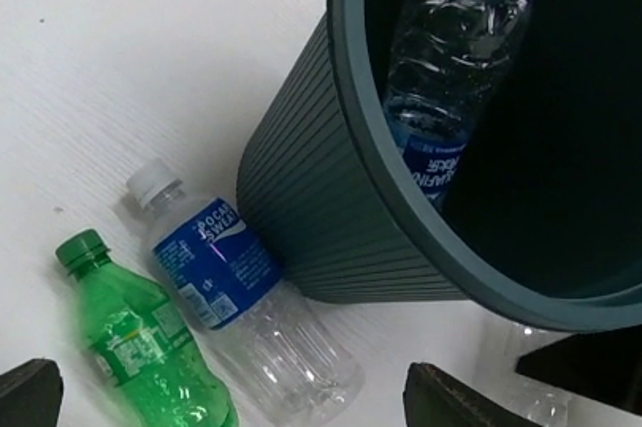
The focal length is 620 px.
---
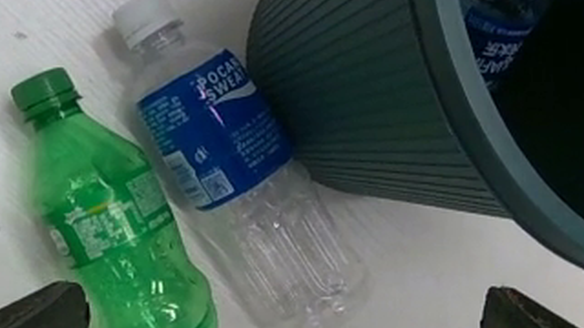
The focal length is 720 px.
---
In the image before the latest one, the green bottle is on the left.
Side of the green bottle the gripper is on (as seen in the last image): right
